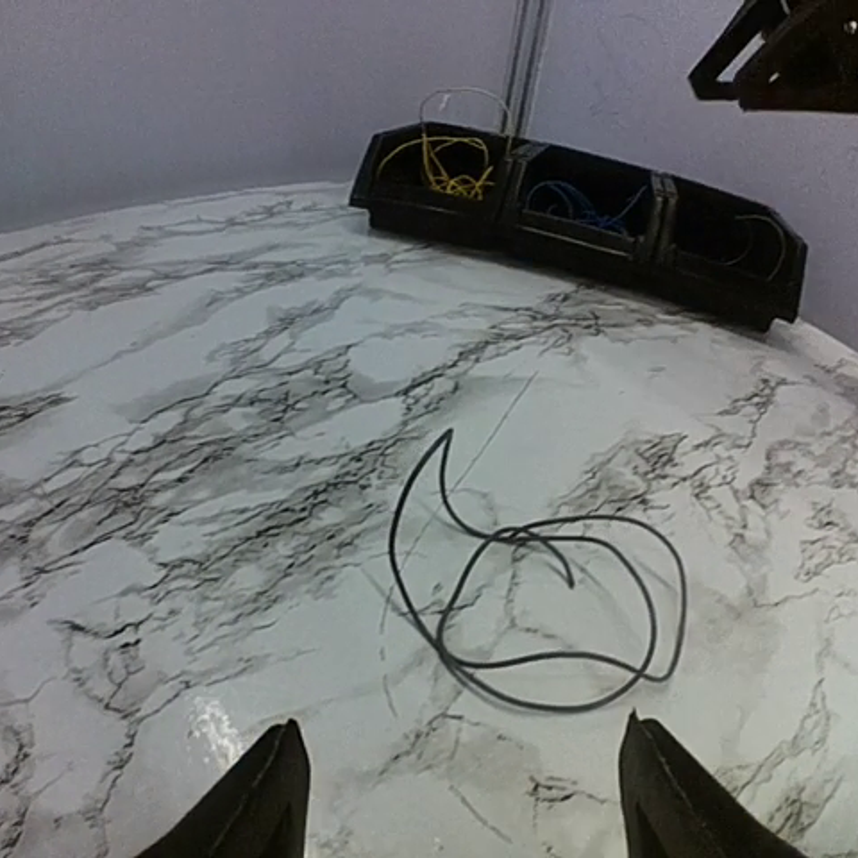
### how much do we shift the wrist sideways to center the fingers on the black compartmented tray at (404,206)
Left by 1.7 in.

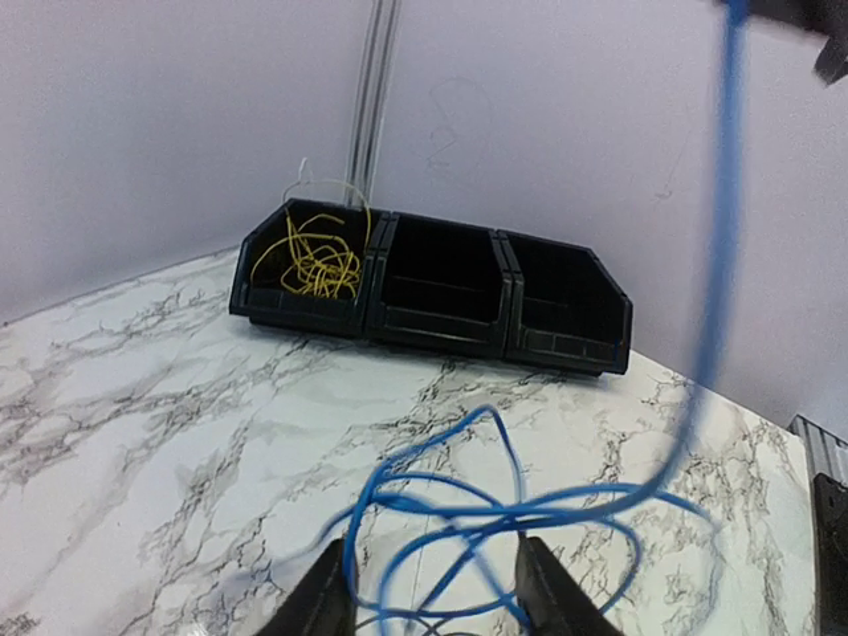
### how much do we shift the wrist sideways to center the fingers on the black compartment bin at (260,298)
Left by 5.9 in.

